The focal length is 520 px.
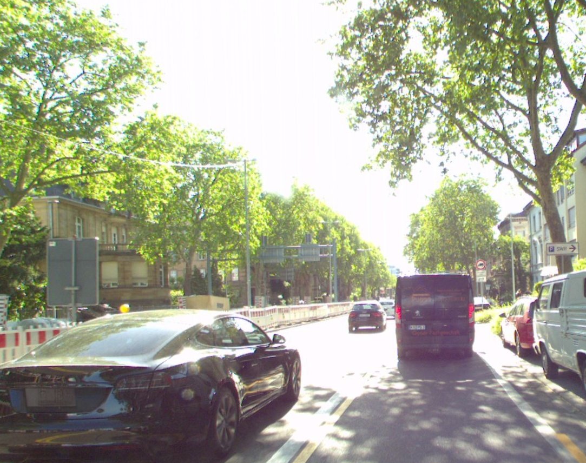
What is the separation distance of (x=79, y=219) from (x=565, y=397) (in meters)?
52.5

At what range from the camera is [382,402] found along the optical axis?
7.33 metres

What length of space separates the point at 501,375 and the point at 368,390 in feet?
9.23

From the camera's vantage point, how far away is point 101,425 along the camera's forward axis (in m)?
4.16

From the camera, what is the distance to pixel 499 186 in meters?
23.8

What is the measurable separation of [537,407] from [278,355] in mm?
3670

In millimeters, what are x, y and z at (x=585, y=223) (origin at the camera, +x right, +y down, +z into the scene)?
(24003, -961, 39252)

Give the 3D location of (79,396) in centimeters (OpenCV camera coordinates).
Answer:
(-152, 123, 433)

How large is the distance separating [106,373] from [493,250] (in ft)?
215

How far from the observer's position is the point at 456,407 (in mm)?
6744

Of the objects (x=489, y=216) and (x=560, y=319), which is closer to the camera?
(x=560, y=319)

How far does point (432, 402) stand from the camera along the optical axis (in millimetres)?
7077

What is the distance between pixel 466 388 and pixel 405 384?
1.09 metres

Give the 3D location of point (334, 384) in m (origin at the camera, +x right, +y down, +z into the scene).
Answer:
(0.76, 2.65, 9.13)

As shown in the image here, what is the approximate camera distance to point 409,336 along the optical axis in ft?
40.5

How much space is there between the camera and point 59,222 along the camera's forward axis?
51217 millimetres

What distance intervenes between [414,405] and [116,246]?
165 ft

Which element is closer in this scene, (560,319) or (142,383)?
(142,383)

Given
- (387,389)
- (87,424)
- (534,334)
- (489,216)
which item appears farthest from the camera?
(489,216)

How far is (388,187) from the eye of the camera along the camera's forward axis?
71.3ft

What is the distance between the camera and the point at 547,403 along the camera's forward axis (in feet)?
21.6

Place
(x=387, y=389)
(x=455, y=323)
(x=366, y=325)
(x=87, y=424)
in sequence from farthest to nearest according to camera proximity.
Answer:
(x=366, y=325), (x=455, y=323), (x=387, y=389), (x=87, y=424)

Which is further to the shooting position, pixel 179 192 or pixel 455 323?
pixel 179 192
